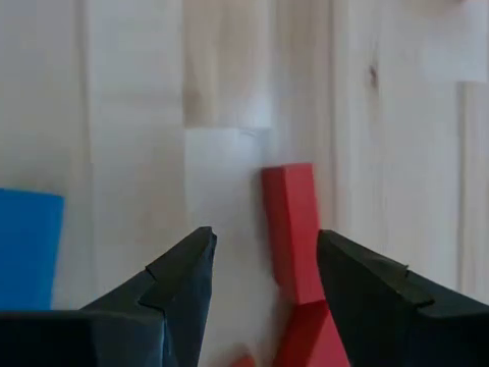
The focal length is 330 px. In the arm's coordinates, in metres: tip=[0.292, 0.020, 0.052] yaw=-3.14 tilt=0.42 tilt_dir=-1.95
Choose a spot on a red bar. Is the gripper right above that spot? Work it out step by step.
Red bar: at (290, 229)
Going straight down, the gripper lands at: (238, 227)
Offset right in the image ≈ 0.019 m
Offset up in the image ≈ 0.001 m
Image right, in the arm's axes = (cos(yaw), sin(yaw)) = (cos(-3.14), sin(-3.14)) = (-1.000, -0.002)
Image up, in the arm's axes = (-sin(yaw), cos(yaw)) = (0.002, -1.000)
Move = offset right * image right + offset up * image up = 0.019 * (-1.000, -0.002) + 0.001 * (0.002, -1.000) = (-0.019, -0.001) m
New position = tip + move = (0.292, 0.020) + (-0.019, -0.001) = (0.273, 0.019) m
Distance to move = sqrt((-0.019)^2 + (-0.001)^2) = 0.019 m
Lined up (within 0.02 m)? 0.019 < 0.02, so yes
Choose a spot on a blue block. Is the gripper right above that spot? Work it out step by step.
Blue block: at (13, 248)
Going straight down, the gripper lands at: (238, 227)
Offset right in the image ≈ -0.097 m
Offset up in the image ≈ -0.006 m
Image right, in the arm's axes = (cos(yaw), sin(yaw)) = (cos(-3.14), sin(-3.14)) = (-1.000, -0.002)
Image up, in the arm's axes = (-sin(yaw), cos(yaw)) = (0.002, -1.000)
Move = offset right * image right + offset up * image up = -0.097 * (-1.000, -0.002) + (-0.006) * (0.002, -1.000) = (0.097, 0.006) m
New position = tip + move = (0.292, 0.020) + (0.097, 0.006) = (0.389, 0.026) m
Distance to move = sqrt(0.097^2 + 0.006^2) = 0.097 m
Lined up (within 0.02 m)? 0.097 >= 0.02, so no
